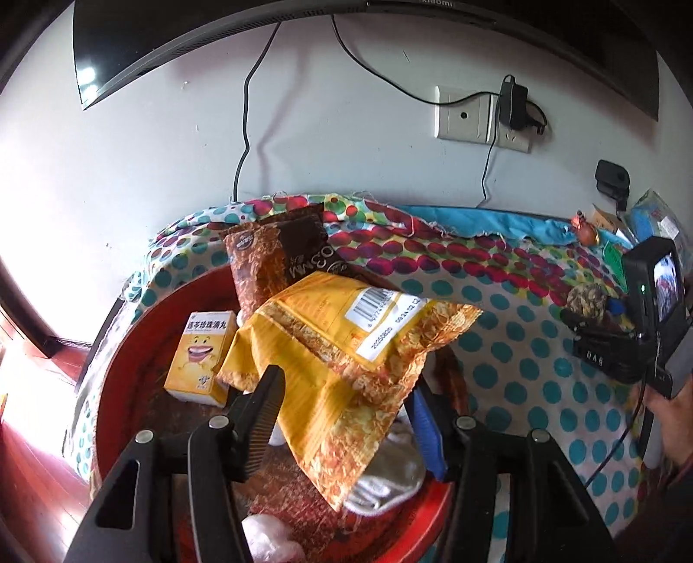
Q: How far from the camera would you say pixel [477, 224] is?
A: It's 36.1 cm away.
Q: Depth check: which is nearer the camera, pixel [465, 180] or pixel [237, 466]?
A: Pixel [237, 466] is nearer the lens.
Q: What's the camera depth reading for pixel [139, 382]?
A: It's about 21.6 cm away.
